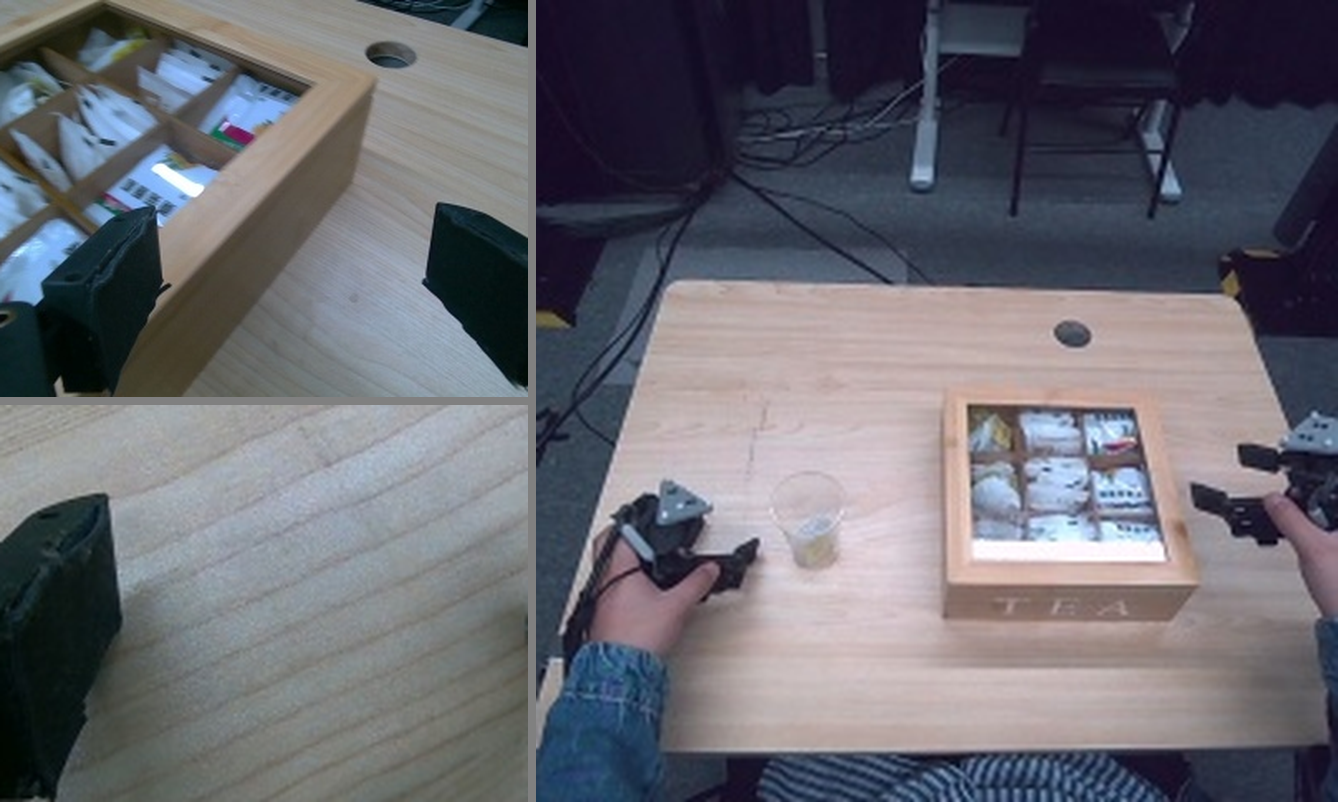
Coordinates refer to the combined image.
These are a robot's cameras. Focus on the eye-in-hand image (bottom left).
camera to the spot at pixel [409, 775] distance pls
Use a full sentence.
Answer: The depth of the spot at pixel [409, 775] is 9.7 centimeters.
What depth would a depth sensor at the camera report for the spot at pixel [87, 626]? Use a full sentence.
Answer: Seen from the camera, the spot at pixel [87, 626] lies at a depth of 8.3 centimeters.
What distance separates the spot at pixel [41, 492] from the camera? Use a full sentence.
Answer: From where the picture was taken, the spot at pixel [41, 492] is about 11.5 centimeters away.
What distance separates the spot at pixel [449, 420] from the camera? Use a full sentence.
Answer: Seen from the camera, the spot at pixel [449, 420] lies at a depth of 12.0 centimeters.
Any idea how far the spot at pixel [409, 775] is from the spot at pixel [41, 492]? Use a full sentence.
Answer: The spot at pixel [409, 775] and the spot at pixel [41, 492] sit about 8.2 centimeters from each other.
Measure the spot at pixel [449, 420] to the spot at pixel [126, 643], straight line. Use a full sentence.
Answer: The distance of the spot at pixel [449, 420] from the spot at pixel [126, 643] is about 7.5 centimeters.
